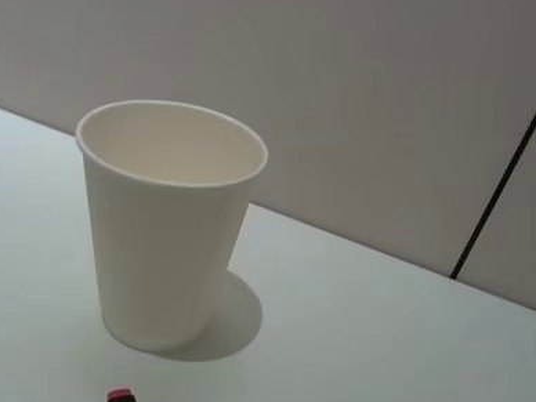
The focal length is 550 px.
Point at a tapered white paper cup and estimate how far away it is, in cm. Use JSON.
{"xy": [171, 169], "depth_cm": 30.7}
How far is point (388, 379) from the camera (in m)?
0.342
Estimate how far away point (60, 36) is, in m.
0.455
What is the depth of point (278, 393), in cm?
31.7
